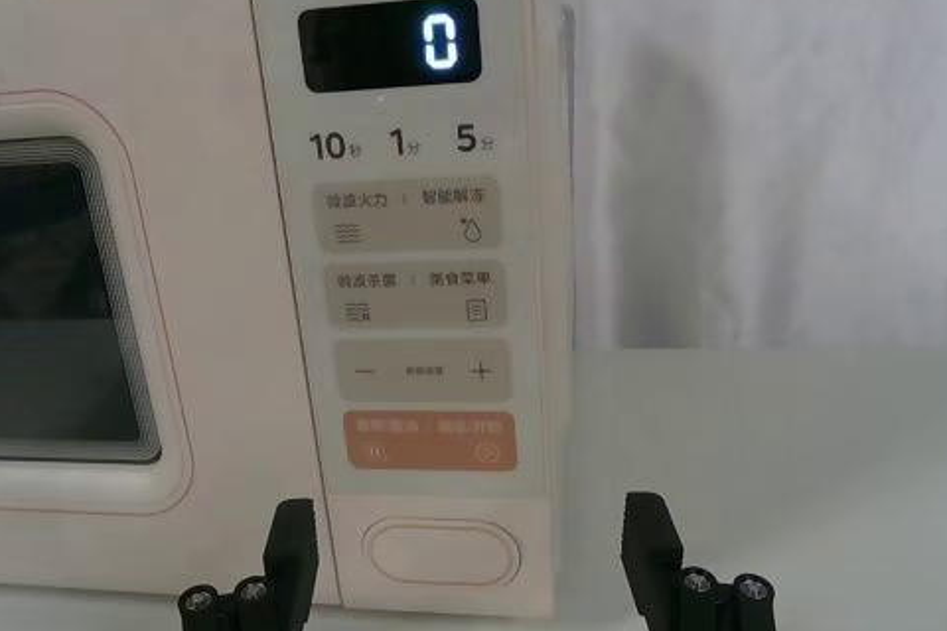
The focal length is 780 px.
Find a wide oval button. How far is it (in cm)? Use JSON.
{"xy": [438, 549], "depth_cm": 27.6}
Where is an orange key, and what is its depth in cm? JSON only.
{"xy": [431, 440], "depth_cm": 26.1}
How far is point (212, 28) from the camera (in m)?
0.227
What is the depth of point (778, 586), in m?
0.304
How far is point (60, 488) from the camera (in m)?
0.298
